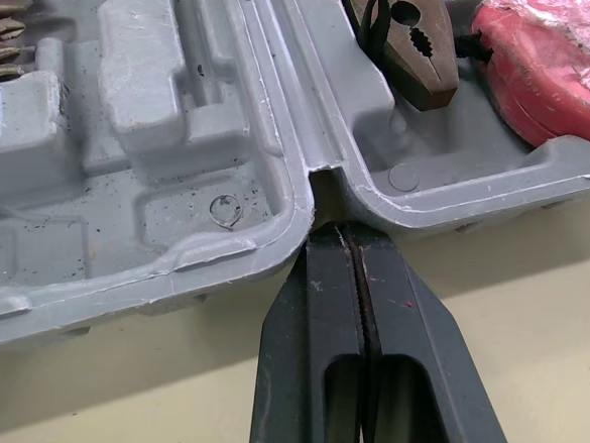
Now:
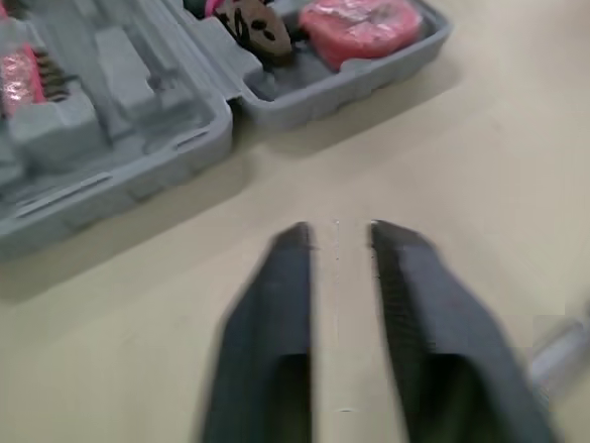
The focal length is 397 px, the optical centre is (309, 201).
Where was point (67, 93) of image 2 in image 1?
[29, 62]
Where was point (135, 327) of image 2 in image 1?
out of view
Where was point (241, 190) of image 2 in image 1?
hidden
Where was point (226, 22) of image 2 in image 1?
out of view
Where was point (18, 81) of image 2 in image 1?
out of view
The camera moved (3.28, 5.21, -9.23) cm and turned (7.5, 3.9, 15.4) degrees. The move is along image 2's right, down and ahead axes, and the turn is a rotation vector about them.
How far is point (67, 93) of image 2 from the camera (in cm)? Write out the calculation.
Same point in image 1: (29, 62)
Lens distortion: small
Corrected for the turn = (29, 62) rotated by (-7.5, -3.9, -15.4) degrees = (-27, 196)
Shift in y = 196 - 93 = 103 px
Pixels from centre = 196 - 201 = -5 px
Depth = (focal length × move down - pixels from centre × move ahead) / shift = (397 × 5.21 - (-5) × (-9.23)) / 103 = (2068.37 - 46.15) / 103 = 2022.22 / 103 = 19.6 cm
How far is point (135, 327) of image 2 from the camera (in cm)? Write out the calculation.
Same point in image 1: out of view, so can't triangulate
Depth by eye ≈ 16.1 cm
